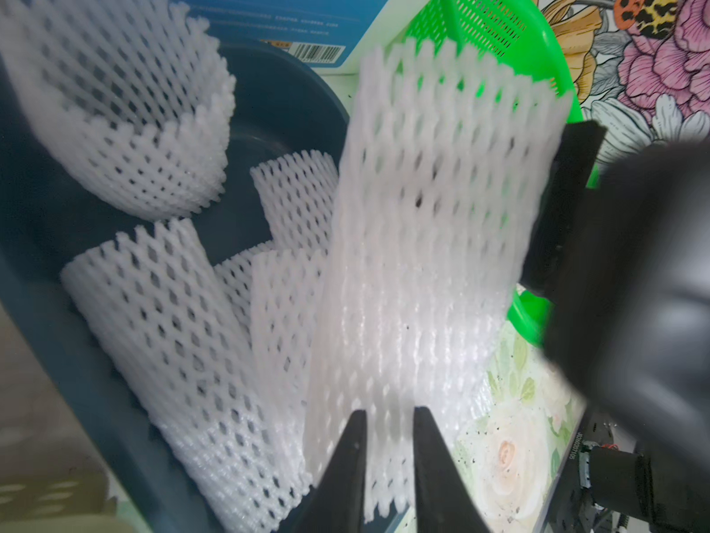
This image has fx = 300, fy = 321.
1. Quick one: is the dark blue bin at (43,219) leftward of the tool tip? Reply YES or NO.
YES.
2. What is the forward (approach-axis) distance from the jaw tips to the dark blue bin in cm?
7.1 cm.
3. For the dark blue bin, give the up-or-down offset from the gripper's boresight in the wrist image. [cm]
4.0 cm up.
